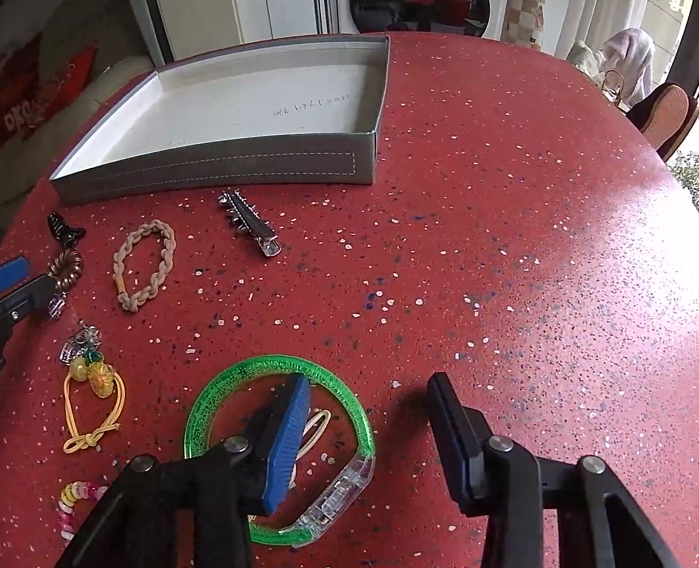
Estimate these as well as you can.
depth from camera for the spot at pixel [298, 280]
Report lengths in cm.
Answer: It's about 15.6 cm away.
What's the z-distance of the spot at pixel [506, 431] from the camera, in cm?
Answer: 11.2 cm, roughly.
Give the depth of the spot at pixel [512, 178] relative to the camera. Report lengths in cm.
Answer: The camera is 18.8 cm from the spot at pixel [512, 178].
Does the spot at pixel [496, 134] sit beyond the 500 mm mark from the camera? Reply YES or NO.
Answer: NO
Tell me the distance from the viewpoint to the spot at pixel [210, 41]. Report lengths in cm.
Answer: Depth: 75.3 cm.
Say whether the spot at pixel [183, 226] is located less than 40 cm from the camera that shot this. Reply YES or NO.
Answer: YES
